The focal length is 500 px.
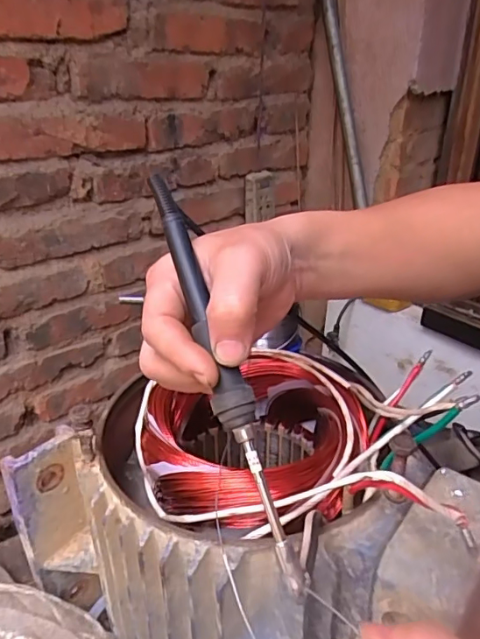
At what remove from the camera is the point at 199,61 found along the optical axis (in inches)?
29.92

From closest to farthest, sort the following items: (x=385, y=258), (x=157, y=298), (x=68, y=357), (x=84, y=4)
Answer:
(x=157, y=298)
(x=385, y=258)
(x=84, y=4)
(x=68, y=357)

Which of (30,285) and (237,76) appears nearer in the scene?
(30,285)

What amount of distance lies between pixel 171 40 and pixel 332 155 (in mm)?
402

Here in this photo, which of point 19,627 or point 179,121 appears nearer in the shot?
point 19,627

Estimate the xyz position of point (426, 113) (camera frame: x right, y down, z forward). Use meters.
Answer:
(0.336, -0.372, 0.908)

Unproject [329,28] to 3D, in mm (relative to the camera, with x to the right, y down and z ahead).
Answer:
(151, -491, 849)

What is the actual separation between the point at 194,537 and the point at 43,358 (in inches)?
22.14

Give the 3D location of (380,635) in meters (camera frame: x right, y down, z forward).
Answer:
(0.058, 0.131, 0.209)

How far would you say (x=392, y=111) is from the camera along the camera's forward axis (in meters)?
0.867

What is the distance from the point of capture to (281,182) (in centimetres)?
97.3

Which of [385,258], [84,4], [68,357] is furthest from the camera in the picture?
[68,357]

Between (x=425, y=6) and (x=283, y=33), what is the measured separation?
22.4cm

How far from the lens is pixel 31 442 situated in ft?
2.637

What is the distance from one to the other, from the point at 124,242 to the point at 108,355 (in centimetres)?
19.6

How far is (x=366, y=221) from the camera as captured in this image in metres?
0.350

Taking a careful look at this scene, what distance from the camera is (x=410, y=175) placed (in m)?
0.963

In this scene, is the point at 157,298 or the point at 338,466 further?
the point at 338,466

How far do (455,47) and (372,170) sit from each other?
25.0 cm

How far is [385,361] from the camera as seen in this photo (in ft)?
2.944

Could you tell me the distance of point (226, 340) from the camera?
251mm

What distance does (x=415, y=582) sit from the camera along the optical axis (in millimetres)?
268

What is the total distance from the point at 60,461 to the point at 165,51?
594 millimetres
